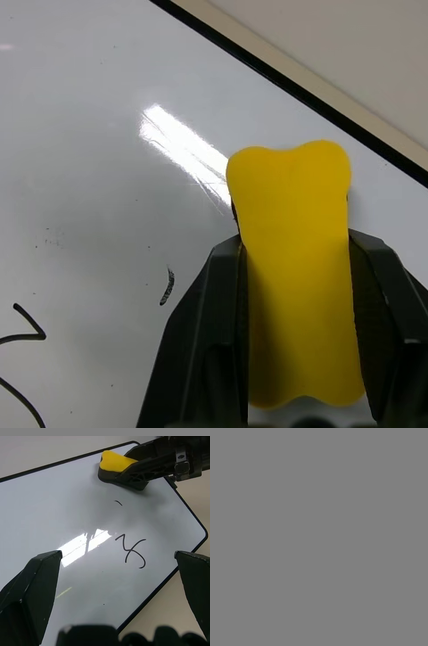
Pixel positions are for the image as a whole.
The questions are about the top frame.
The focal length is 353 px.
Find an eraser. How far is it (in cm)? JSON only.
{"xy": [297, 268], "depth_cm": 8.9}
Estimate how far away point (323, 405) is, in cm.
10.2
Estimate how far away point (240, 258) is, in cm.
8.4
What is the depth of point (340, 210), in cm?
9.3
